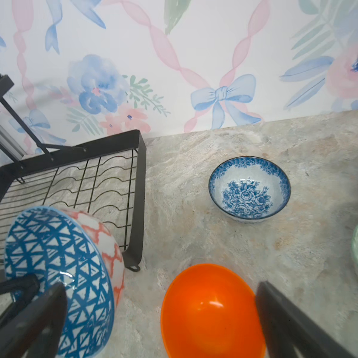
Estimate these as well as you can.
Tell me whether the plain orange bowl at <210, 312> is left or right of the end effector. Right.
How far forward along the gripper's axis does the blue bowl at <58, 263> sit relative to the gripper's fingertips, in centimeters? 8.2 centimeters.
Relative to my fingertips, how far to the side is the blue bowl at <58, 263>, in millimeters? Left 100 millimeters.
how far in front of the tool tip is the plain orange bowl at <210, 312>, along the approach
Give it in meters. 0.098 meters.
